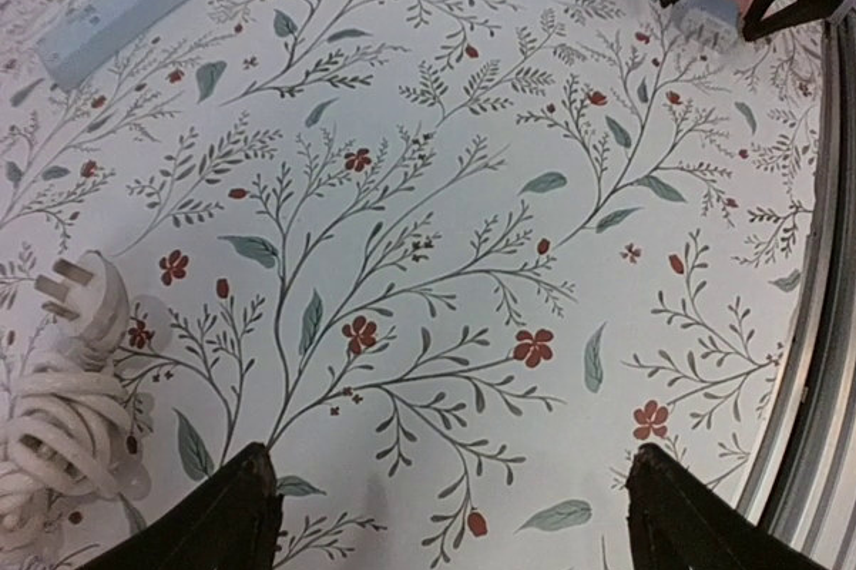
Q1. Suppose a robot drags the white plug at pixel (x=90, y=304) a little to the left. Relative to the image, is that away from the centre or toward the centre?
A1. away from the centre

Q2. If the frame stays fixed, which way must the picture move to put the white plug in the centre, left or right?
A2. right

